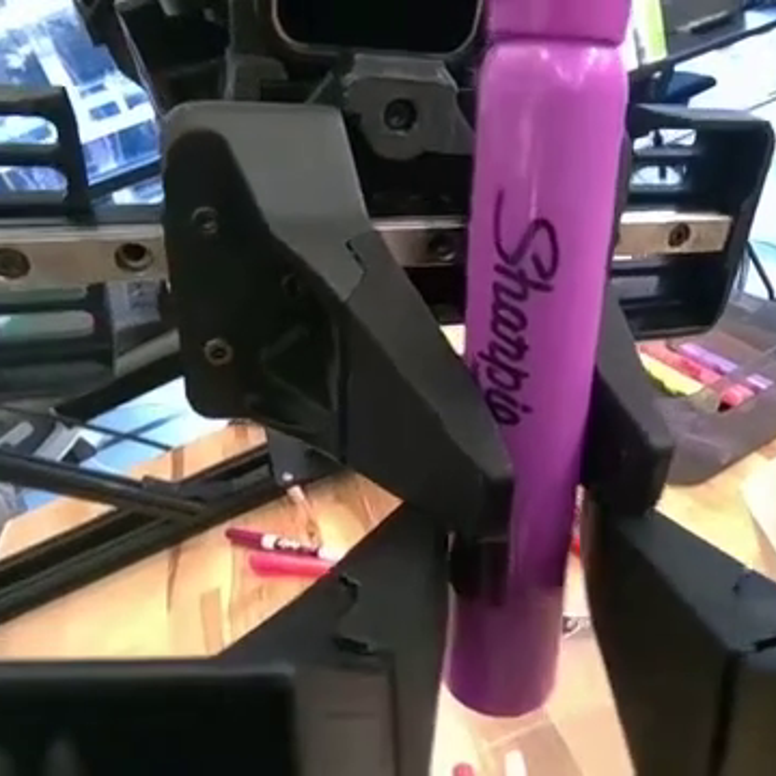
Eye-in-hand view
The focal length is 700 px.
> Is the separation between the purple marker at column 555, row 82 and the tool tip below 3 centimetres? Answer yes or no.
no
